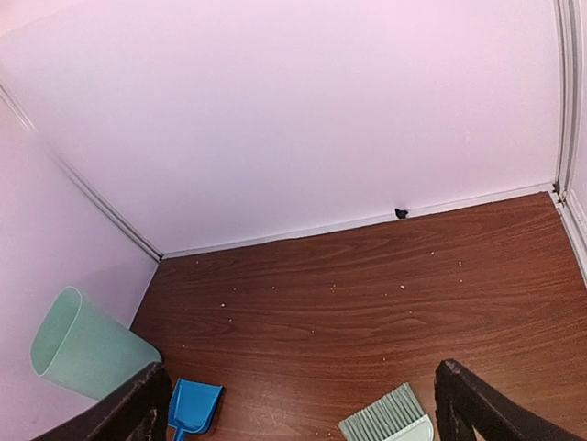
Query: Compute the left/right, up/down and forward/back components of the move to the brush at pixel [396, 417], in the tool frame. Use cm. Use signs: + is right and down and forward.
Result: 14, 33, 17
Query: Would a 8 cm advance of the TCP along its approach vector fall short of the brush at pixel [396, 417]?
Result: Yes.
